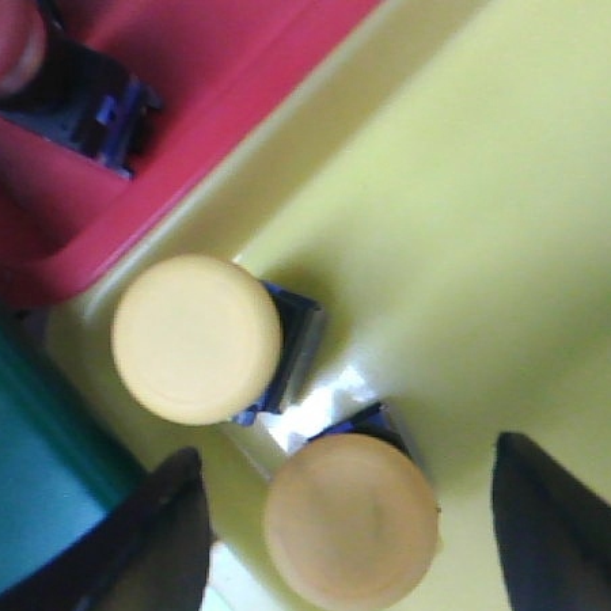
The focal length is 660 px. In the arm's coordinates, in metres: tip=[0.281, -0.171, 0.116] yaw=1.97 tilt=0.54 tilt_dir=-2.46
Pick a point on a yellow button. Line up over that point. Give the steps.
Yellow button: pixel (352, 520)
Going straight down, the gripper lands at: (371, 481)
Offset right in the image ≈ -0.004 m
Offset up in the image ≈ -0.008 m
Image right, in the arm's axes = (cos(yaw), sin(yaw)) = (cos(1.97), sin(1.97)) = (-0.389, 0.921)
Image up, in the arm's axes = (-sin(yaw), cos(yaw)) = (-0.921, -0.389)
Move = offset right × image right + offset up × image up = -0.004 × (-0.389, 0.921) + (-0.008) × (-0.921, -0.389) = (0.009, -0.001) m
Goal = tip + move = (0.281, -0.171) + (0.009, -0.001) = (0.290, -0.172) m
Length of the move = √(0.009² + (-0.001)²) = 0.009 m
Lined up before the move (within 0.02 m)? 0.009 < 0.02, so yes
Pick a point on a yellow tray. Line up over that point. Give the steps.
Yellow tray: pixel (564, 231)
Going straight down, the gripper lands at: (371, 481)
Offset right in the image ≈ 0.054 m
Offset up in the image ≈ 0.068 m
Image right, in the arm's axes = (cos(yaw), sin(yaw)) = (cos(1.97), sin(1.97)) = (-0.389, 0.921)
Image up, in the arm's axes = (-sin(yaw), cos(yaw)) = (-0.921, -0.389)
Move = offset right × image right + offset up × image up = 0.054 × (-0.389, 0.921) + 0.068 × (-0.921, -0.389) = (-0.084, 0.023) m
Goal = tip + move = (0.281, -0.171) + (-0.084, 0.023) = (0.197, -0.148) m
Length of the move = √((-0.084)² + 0.023²) = 0.087 m
Lined up before the move (within 0.02 m)? 0.087 ≥ 0.02, so no
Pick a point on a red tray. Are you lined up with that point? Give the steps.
Red tray: pixel (231, 95)
Going straight down, the gripper lands at: (371, 481)
Offset right in the image ≈ -0.042 m
Offset up in the image ≈ 0.107 m
Image right, in the arm's axes = (cos(yaw), sin(yaw)) = (cos(1.97), sin(1.97)) = (-0.389, 0.921)
Image up, in the arm's axes = (-sin(yaw), cos(yaw)) = (-0.921, -0.389)
Move = offset right × image right + offset up × image up = -0.042 × (-0.389, 0.921) + 0.107 × (-0.921, -0.389) = (-0.082, -0.080) m
Goal = tip + move = (0.281, -0.171) + (-0.082, -0.080) = (0.199, -0.251) m
Length of the move = √((-0.082)² + (-0.080)²) = 0.115 m
Lined up (within 0.02 m)? 0.115 ≥ 0.02, so no
